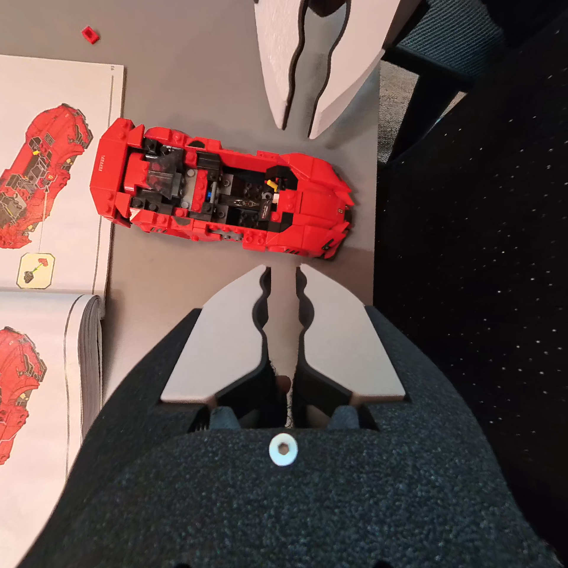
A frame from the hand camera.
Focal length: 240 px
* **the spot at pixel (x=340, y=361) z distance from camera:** 7 cm
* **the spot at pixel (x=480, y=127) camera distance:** 17 cm
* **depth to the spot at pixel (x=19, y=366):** 15 cm
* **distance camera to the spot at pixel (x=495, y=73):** 18 cm
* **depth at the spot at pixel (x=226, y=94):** 19 cm
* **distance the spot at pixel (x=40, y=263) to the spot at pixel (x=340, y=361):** 22 cm
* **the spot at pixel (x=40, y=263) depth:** 17 cm
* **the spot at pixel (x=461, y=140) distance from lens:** 18 cm
